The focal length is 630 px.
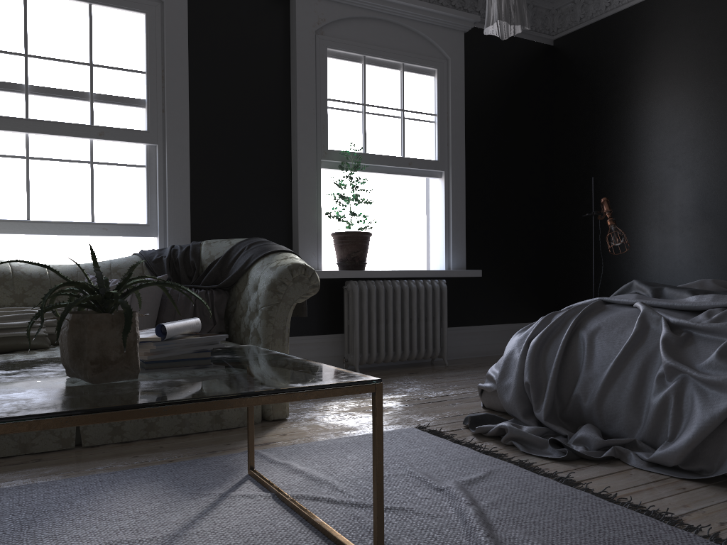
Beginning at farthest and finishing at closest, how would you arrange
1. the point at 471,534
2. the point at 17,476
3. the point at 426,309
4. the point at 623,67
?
the point at 623,67 > the point at 426,309 > the point at 17,476 > the point at 471,534

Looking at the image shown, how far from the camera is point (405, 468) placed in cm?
276

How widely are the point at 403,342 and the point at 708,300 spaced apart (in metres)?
2.95

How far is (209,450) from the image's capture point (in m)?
3.12

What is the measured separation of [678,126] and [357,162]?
9.85 feet

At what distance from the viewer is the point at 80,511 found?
7.54 ft

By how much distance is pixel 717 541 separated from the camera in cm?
200

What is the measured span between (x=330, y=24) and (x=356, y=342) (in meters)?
2.86

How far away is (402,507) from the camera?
229 cm

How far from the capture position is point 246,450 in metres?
3.06

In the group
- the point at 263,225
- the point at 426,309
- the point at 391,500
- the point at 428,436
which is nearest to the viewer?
the point at 391,500

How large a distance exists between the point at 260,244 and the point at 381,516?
9.00 ft

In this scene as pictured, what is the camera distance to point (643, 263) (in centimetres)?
619

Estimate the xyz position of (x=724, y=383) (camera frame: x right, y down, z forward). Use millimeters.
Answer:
(1476, 403, 2574)

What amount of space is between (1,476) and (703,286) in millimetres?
4048

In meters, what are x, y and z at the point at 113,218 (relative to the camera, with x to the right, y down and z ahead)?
(-1.91, -0.51, 4.82)

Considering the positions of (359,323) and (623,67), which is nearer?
(359,323)

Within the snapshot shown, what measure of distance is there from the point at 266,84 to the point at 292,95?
240mm

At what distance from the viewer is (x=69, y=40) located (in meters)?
4.62

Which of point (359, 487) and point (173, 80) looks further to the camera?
point (173, 80)

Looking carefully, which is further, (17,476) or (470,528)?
(17,476)

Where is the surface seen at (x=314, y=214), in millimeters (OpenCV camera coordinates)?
(-428, -620, 5543)

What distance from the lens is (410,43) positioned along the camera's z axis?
609cm
